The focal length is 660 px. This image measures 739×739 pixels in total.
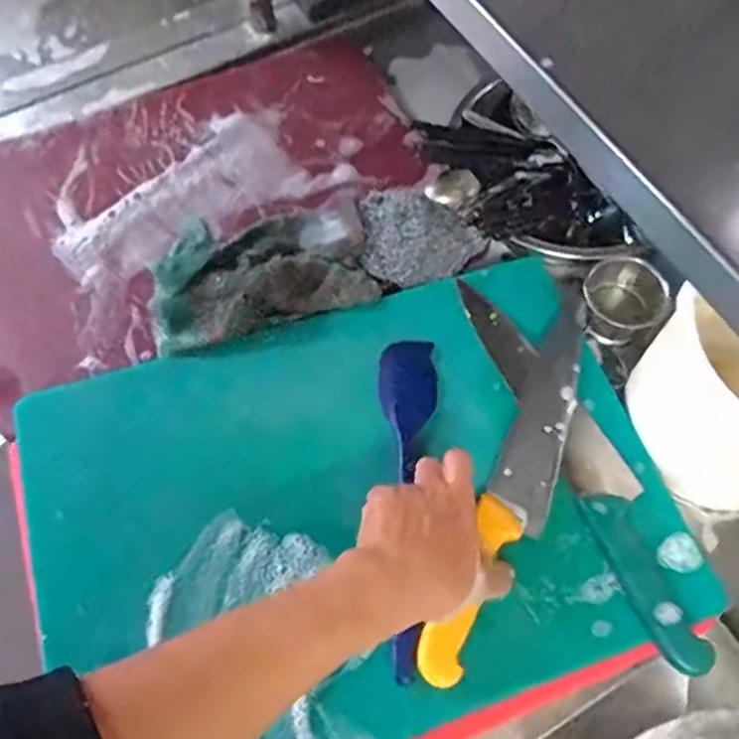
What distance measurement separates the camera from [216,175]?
0.72m

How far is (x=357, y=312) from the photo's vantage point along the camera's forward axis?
61.0 cm

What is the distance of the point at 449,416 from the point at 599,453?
0.13 m

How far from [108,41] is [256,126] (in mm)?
251

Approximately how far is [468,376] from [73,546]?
35.2cm

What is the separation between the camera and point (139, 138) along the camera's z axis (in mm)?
741

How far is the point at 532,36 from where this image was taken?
45.6 cm

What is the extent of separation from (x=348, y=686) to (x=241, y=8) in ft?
2.51

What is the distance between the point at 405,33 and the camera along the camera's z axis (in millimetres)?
827

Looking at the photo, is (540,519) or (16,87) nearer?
(540,519)

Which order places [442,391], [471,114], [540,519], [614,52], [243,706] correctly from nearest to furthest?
[243,706] < [614,52] < [540,519] < [442,391] < [471,114]

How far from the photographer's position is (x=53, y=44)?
33.83 inches

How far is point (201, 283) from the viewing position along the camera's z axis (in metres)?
0.60

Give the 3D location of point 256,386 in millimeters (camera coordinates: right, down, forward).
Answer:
(-98, 15, 577)

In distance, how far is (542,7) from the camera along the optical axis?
1.514 ft

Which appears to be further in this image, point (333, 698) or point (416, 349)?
point (416, 349)

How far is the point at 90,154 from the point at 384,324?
39.8cm

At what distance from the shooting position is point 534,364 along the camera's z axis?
1.930 feet

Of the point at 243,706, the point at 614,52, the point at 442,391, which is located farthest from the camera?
the point at 442,391

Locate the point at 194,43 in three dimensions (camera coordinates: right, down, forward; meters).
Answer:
(-0.215, -0.400, 0.811)

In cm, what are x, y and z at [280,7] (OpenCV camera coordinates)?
(-11.0, -44.9, 81.9)

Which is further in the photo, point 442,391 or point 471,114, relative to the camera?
point 471,114

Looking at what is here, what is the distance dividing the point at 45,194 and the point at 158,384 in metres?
0.29
